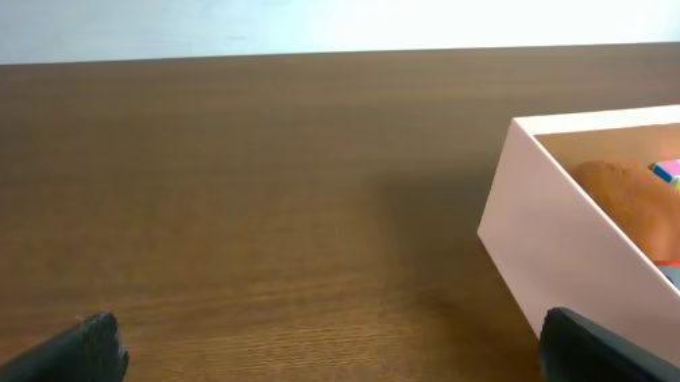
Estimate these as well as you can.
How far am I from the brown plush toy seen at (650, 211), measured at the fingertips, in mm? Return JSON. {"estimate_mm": 222}
